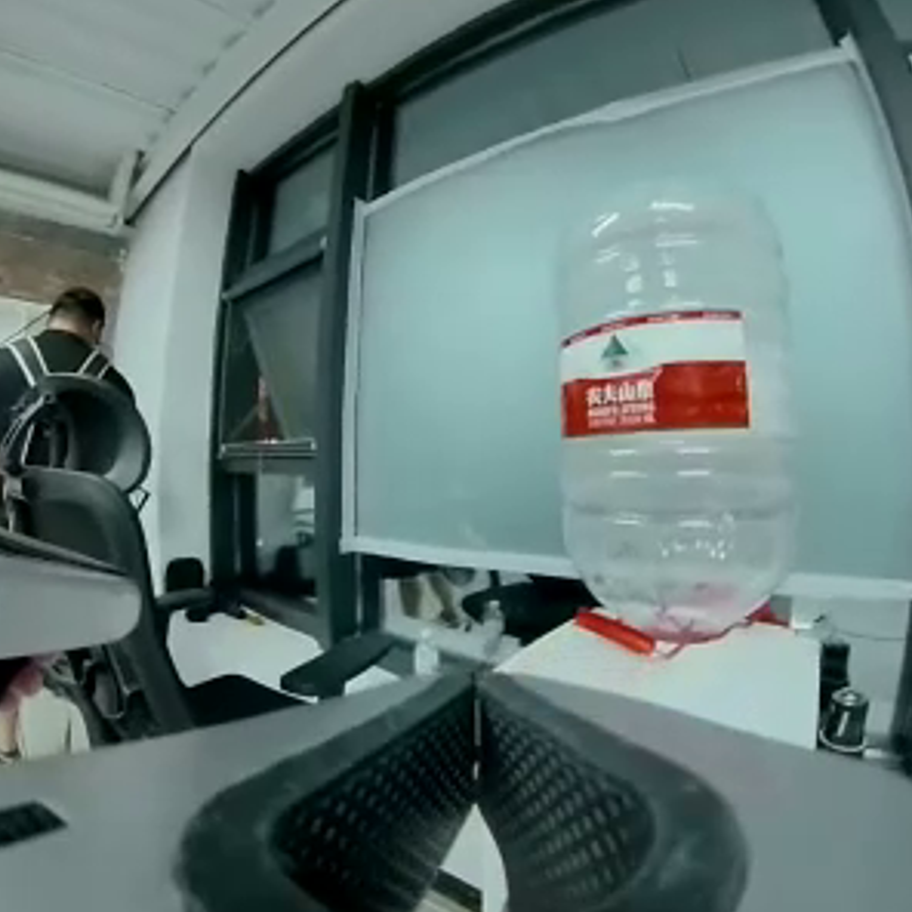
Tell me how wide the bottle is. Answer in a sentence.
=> The bottle is approximately 20.5 centimetres in width.
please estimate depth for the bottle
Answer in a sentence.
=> The depth of the bottle is 35.9 centimetres.
